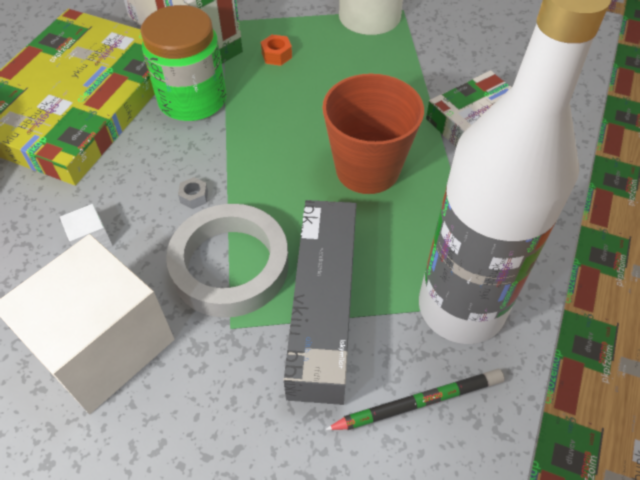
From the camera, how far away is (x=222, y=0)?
0.670 meters

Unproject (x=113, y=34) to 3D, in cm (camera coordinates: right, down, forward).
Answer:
(-23.7, -23.5, 71.6)

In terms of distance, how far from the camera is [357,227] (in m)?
0.592

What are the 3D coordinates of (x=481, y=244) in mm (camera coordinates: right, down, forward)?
(106, 3, 410)

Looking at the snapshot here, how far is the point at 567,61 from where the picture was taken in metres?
0.313

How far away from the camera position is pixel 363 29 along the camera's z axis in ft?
2.477

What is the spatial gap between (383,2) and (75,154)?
1.262ft

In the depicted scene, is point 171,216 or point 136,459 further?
point 171,216

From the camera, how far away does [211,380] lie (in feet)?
1.660

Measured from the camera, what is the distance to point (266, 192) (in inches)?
24.30

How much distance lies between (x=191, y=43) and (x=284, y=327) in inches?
11.25

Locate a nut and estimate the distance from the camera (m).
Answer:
(276,50), 0.716 m

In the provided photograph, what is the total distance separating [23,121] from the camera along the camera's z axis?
635 millimetres

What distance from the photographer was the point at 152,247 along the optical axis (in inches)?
22.89

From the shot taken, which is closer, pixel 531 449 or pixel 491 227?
pixel 491 227

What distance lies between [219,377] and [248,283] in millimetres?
81

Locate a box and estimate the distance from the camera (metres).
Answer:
(88, 321), 0.446 metres

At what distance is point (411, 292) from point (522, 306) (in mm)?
97

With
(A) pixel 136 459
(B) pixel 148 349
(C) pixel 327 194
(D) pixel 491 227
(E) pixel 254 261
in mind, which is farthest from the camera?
(C) pixel 327 194
